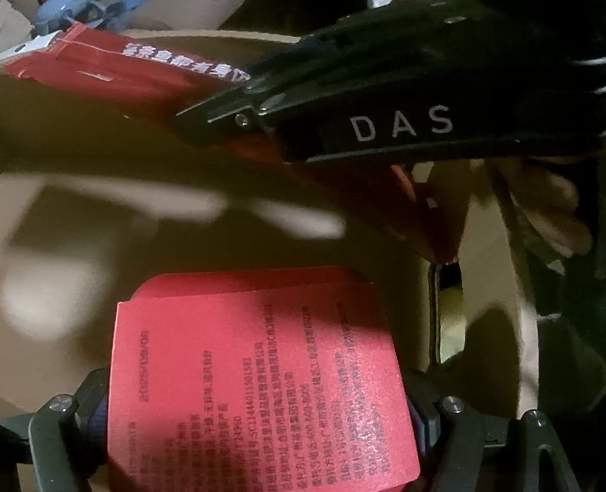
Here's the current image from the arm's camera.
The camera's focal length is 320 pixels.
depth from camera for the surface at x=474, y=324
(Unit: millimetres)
approximately 130 millimetres
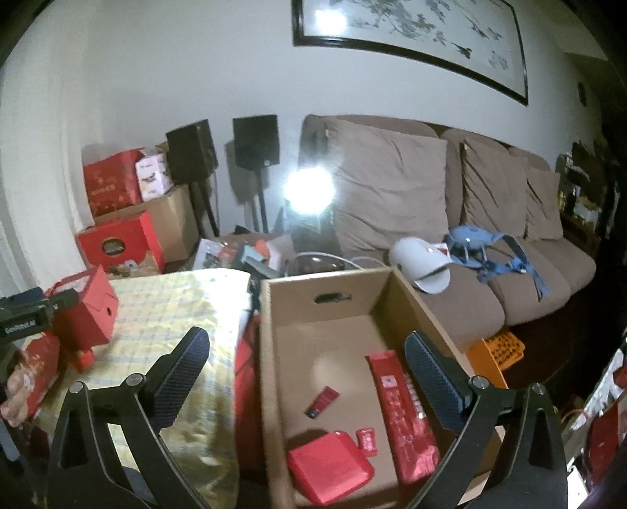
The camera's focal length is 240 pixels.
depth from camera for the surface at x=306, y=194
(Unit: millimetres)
approximately 622 millimetres
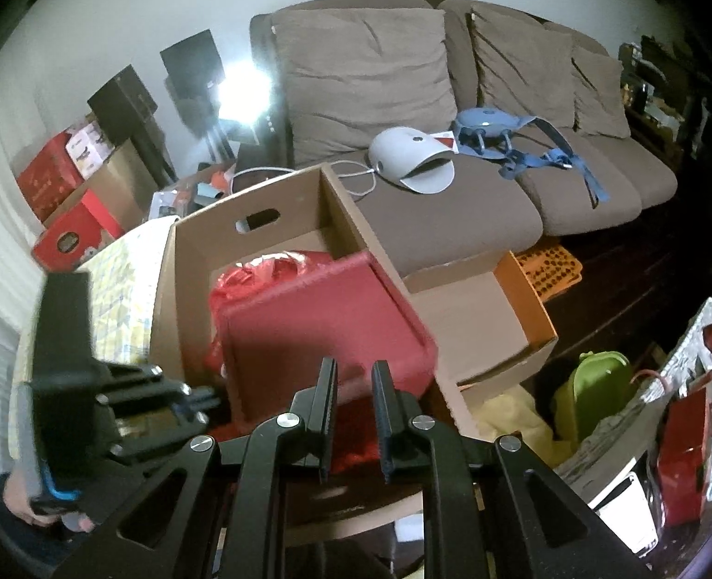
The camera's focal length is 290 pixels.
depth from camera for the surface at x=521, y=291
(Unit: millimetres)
approximately 589 millimetres
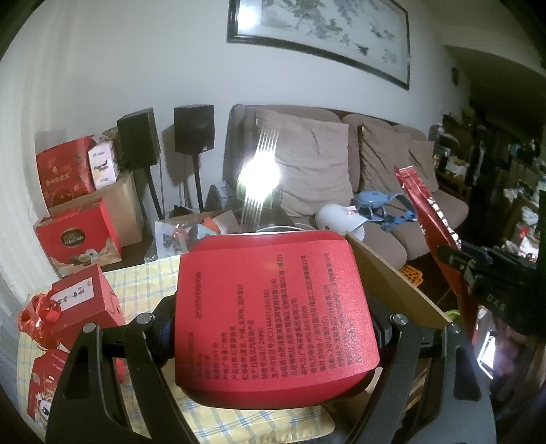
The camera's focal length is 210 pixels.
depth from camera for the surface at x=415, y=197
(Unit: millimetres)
approximately 190 millimetres
